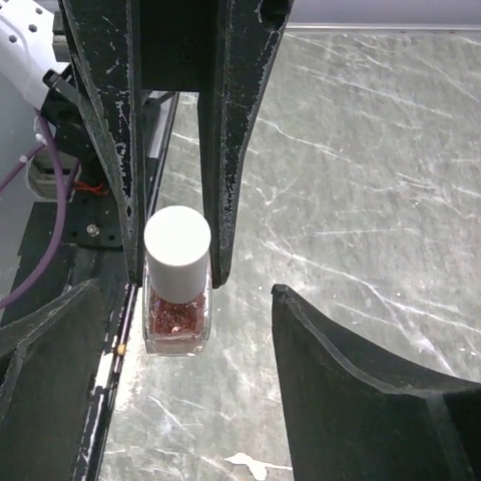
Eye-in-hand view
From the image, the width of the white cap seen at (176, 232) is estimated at 0.6 inches.
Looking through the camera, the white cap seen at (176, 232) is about 4.0 inches away.
